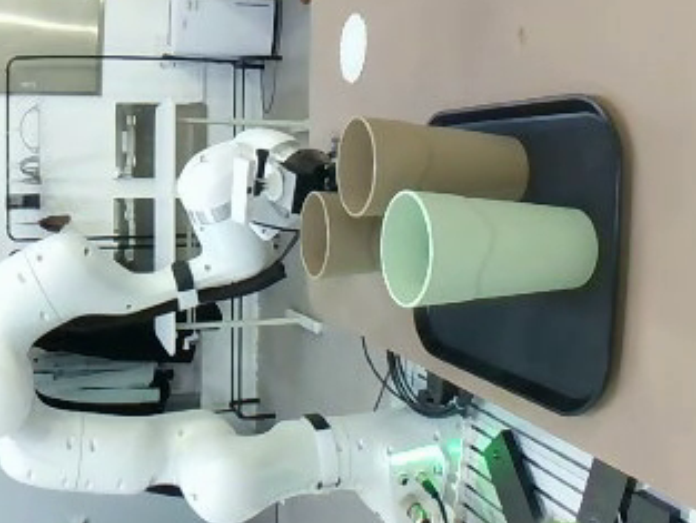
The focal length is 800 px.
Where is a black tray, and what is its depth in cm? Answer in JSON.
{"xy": [543, 346], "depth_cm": 68.0}
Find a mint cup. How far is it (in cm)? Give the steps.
Pixel: (450, 248)
Endpoints: (489, 201), (489, 297)
Apparent size = 297 - 201 = 96 px
Physical size: about 7.2 cm
Distance from the camera = focal length * physical size / apparent size = 800 * 7.2 / 96 = 60.0 cm
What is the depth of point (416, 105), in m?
0.90
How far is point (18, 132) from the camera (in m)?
4.15
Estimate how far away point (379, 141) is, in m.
0.64
